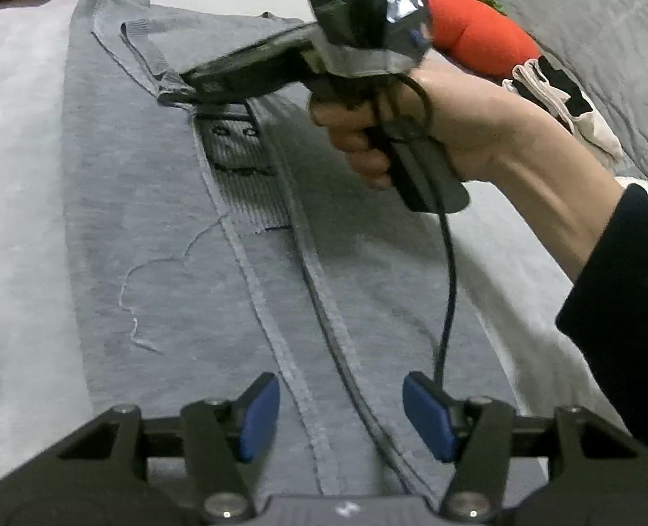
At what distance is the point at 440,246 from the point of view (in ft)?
0.982

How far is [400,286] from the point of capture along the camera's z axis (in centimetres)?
25.6

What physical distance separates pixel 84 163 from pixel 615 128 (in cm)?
92.6

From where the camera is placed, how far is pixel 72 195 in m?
0.190

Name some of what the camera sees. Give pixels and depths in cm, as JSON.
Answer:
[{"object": "grey garment", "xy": [161, 214], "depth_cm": 21.1}, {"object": "grey quilt", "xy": [641, 17], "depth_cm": 60.6}]

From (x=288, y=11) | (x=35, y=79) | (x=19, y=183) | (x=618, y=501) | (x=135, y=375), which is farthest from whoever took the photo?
(x=288, y=11)

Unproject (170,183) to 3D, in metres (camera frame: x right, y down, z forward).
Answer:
(-0.090, -0.047, 0.227)

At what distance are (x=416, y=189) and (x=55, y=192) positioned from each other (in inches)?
8.45

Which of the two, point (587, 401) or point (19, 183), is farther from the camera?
point (587, 401)

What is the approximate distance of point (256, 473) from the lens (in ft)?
0.502

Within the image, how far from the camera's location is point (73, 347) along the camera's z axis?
155 mm

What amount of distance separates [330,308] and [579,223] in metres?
0.152

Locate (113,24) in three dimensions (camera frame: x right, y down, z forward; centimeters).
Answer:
(-19.5, -22.0, 29.5)

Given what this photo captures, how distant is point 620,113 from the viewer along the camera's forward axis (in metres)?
0.672

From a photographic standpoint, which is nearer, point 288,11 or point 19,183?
point 19,183

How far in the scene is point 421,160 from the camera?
235mm

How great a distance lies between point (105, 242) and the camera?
0.606 feet

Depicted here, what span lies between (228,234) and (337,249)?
6.8 centimetres
